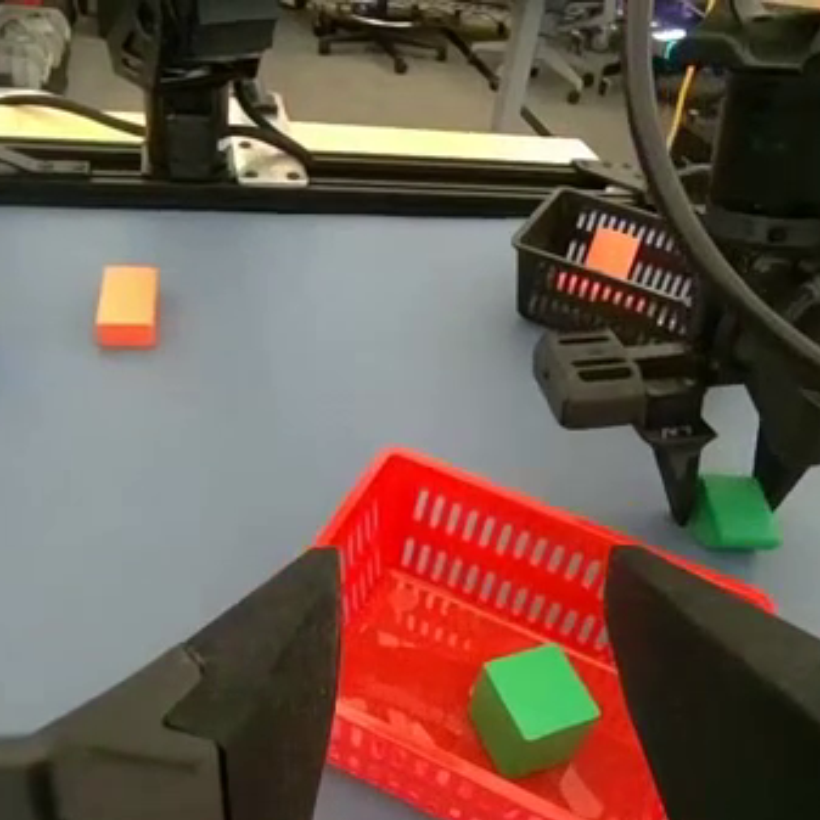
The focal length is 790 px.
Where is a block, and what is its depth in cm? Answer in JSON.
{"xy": [736, 517], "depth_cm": 36.3}
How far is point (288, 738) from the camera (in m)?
0.074
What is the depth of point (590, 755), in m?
0.278
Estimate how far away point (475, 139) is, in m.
0.719
